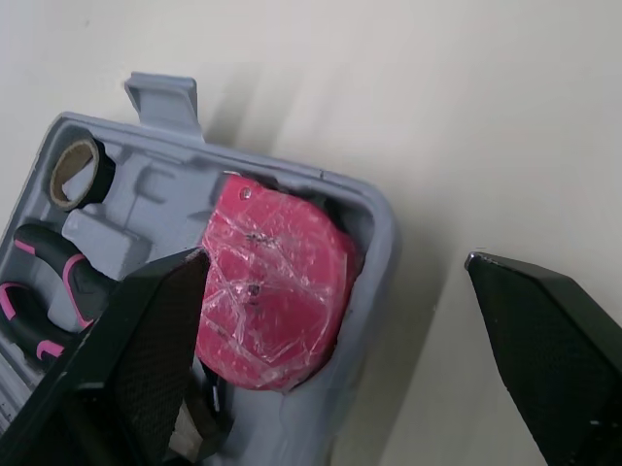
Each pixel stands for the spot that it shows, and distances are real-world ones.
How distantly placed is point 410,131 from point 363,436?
9.3cm

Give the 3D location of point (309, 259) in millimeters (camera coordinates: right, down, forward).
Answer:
(-1, 7, 107)

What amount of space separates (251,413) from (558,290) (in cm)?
9.7

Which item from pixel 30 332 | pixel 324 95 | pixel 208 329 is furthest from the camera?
pixel 30 332

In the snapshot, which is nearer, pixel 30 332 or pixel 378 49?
pixel 378 49

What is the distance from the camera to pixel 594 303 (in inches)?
2.67

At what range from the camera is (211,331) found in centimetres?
11.8

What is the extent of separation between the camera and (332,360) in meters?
0.100

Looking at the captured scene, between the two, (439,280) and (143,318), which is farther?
(439,280)

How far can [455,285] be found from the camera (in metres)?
0.105

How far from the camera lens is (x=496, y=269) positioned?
8.7cm

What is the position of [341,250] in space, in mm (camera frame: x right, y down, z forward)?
(8, 4, 103)

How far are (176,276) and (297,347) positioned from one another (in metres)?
0.040

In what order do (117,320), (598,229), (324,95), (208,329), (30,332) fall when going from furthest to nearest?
(30,332)
(324,95)
(208,329)
(598,229)
(117,320)

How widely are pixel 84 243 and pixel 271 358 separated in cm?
11.0

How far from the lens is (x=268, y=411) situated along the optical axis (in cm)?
12.1

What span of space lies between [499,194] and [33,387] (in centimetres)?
19.5

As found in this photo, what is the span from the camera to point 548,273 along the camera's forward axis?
7.7cm

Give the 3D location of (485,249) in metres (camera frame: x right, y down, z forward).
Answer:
(0.047, 0.004, 0.103)

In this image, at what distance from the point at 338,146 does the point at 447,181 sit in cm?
4.0

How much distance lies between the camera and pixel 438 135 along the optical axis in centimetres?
11.6

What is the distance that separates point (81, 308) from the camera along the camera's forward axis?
0.498 ft

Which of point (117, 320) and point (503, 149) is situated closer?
point (117, 320)
